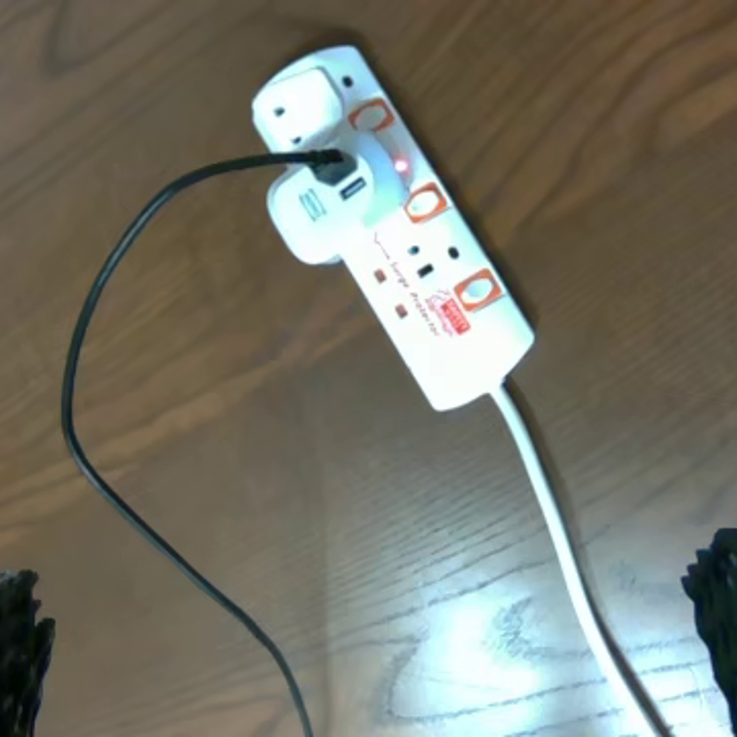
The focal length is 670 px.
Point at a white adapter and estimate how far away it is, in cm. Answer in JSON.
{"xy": [363, 213], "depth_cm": 33.1}
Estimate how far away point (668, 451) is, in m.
0.351
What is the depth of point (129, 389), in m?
0.444
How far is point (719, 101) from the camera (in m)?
0.328
